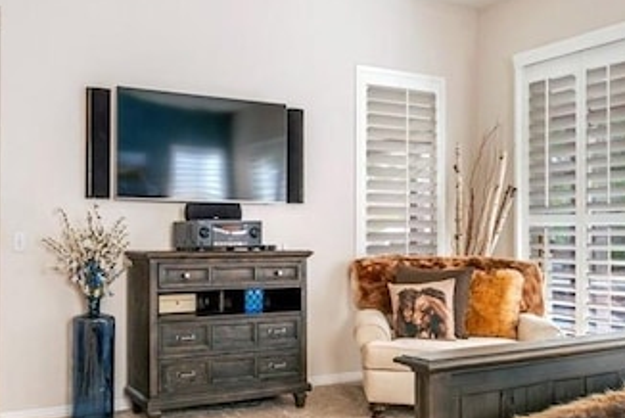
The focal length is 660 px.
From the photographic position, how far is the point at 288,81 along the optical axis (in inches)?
184

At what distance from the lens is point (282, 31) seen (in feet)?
15.3

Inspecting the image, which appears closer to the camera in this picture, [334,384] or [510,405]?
[510,405]

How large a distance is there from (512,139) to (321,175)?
1588mm

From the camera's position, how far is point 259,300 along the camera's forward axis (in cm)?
405

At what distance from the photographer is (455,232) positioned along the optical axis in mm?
5376

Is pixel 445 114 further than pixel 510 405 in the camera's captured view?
Yes

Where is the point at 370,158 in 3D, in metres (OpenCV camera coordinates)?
(0.42, -0.37, 5.03)

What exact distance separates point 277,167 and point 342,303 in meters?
1.11

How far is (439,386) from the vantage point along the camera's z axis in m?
1.61

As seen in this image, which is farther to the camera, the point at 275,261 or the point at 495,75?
the point at 495,75

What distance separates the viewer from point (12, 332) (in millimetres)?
3593

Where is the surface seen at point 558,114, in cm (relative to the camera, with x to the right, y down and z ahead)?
(174, -67, 496)

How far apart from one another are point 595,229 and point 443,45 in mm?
1863

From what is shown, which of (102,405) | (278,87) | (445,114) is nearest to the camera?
(102,405)

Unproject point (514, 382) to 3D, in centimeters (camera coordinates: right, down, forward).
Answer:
(52, 45, 176)

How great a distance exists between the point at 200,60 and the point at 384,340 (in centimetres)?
213

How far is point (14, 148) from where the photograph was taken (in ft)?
12.0

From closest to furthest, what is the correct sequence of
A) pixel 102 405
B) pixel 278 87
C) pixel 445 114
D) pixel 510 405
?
1. pixel 510 405
2. pixel 102 405
3. pixel 278 87
4. pixel 445 114

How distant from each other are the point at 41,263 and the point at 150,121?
1.07m

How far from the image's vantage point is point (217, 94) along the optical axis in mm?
4368

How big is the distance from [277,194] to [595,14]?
2.49 metres

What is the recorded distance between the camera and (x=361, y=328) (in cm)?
406
